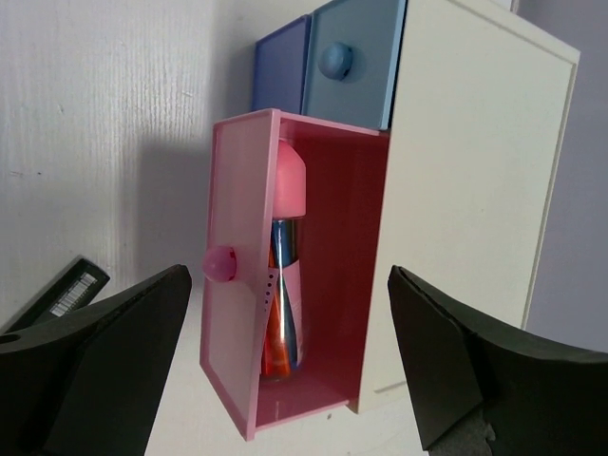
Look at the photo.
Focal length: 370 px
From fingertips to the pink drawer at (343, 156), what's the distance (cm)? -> roughly 11 cm
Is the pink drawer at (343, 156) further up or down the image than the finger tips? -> up
